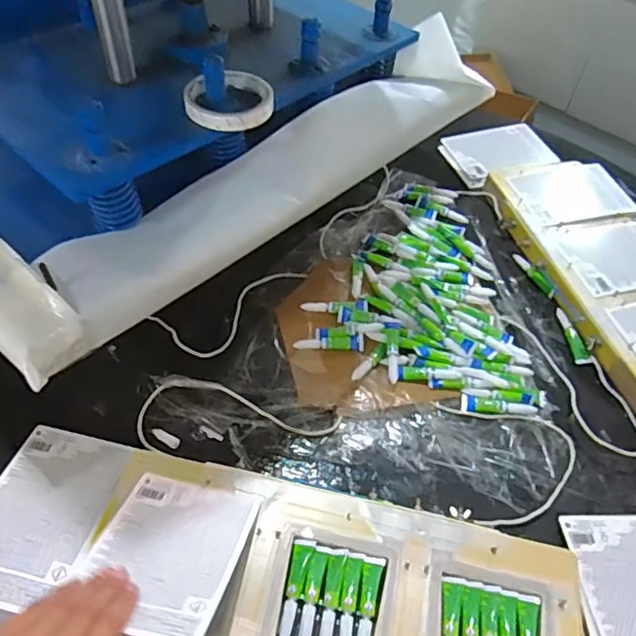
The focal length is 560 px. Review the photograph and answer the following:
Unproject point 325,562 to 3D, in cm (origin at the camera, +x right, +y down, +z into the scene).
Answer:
(0.6, 21.7, 49.4)

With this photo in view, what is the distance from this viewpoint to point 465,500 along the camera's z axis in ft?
1.90

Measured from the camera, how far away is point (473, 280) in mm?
749

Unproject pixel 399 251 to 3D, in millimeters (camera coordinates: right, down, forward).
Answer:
(114, -93, 779)

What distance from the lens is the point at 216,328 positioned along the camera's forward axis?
2.231 feet

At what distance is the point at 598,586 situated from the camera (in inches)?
20.40

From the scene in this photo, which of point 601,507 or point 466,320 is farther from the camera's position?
point 466,320

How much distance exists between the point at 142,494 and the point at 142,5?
589 millimetres

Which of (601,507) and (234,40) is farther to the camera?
(234,40)

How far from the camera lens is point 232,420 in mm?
613

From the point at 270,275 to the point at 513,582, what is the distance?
1.490 feet

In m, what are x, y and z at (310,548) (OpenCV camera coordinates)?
(-0.007, 0.207, 0.500)

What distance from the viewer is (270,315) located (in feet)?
2.31

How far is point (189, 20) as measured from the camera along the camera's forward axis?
62.3 cm

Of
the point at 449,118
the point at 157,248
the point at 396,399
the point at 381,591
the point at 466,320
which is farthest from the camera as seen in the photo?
the point at 449,118

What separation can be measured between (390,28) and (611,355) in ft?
1.61

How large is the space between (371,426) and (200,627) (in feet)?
0.96

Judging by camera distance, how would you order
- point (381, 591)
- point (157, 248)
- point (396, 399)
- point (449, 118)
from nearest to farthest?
point (381, 591) → point (157, 248) → point (396, 399) → point (449, 118)

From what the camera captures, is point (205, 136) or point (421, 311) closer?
point (205, 136)

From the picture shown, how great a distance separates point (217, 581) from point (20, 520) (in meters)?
0.21

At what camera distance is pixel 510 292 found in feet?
2.48

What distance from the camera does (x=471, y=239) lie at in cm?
81.5

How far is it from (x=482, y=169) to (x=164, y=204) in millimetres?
561
